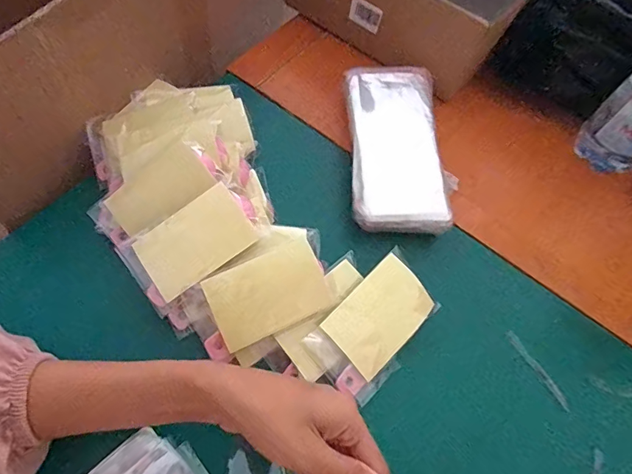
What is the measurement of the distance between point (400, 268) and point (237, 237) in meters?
0.142

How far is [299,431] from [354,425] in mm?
35

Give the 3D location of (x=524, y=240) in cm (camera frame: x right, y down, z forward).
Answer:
(19.7, 0.2, 45.1)

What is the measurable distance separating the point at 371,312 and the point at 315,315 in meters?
0.048

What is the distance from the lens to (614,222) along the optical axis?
18.59 inches

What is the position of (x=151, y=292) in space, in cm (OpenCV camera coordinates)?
(-13.6, 4.6, 33.9)

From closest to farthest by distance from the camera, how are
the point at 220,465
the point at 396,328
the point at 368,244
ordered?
the point at 220,465, the point at 396,328, the point at 368,244

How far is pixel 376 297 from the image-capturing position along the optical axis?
0.375 metres

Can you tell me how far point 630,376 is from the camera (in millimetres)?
401

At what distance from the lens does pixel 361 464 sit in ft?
0.868

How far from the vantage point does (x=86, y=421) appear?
10.78 inches

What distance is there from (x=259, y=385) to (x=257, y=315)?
0.280 ft

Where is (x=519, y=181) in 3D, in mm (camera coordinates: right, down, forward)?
(208, -59, 485)

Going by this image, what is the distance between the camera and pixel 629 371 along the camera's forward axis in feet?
1.321

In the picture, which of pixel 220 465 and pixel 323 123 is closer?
pixel 220 465

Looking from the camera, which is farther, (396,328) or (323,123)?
(323,123)

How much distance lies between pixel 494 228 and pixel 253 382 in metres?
0.298

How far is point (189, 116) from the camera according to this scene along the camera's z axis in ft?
1.298

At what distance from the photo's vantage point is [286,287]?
353mm

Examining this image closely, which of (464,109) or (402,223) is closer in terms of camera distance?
(402,223)

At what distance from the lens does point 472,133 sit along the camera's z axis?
50.1cm

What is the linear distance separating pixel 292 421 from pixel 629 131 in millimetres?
405

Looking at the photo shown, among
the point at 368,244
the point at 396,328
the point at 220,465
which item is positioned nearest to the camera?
the point at 220,465
